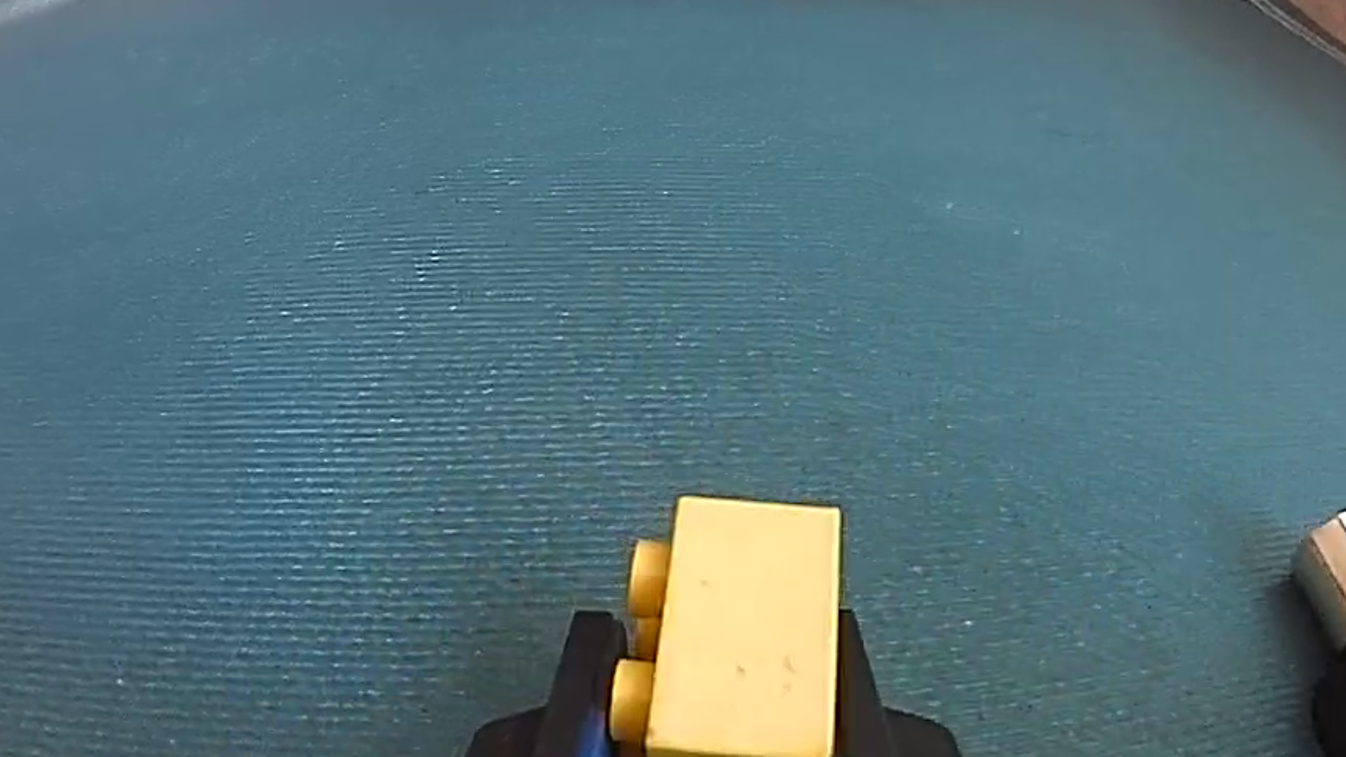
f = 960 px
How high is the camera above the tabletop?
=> The camera is at 12.8 cm.
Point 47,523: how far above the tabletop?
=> It's 0.0 cm up.
